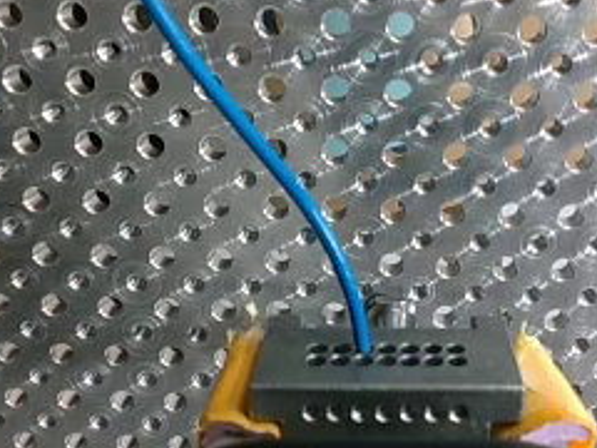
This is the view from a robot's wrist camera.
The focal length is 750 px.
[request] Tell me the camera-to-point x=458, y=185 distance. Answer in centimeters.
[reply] Depth: 24.8 cm.
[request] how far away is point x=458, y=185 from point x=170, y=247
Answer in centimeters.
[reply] The distance is about 10.2 cm.
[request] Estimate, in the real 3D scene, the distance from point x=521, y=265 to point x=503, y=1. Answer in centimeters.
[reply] ~8.9 cm
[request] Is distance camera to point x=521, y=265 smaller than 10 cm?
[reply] no
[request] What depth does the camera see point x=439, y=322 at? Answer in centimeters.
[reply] It's roughly 27.1 cm from the lens.
